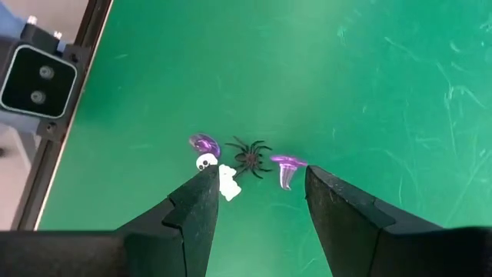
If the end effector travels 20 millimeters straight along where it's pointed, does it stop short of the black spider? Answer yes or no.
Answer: yes
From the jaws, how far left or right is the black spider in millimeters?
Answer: left by 8 millimeters
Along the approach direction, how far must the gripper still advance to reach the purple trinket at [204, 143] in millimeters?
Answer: about 68 millimeters
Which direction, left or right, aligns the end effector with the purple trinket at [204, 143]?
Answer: left
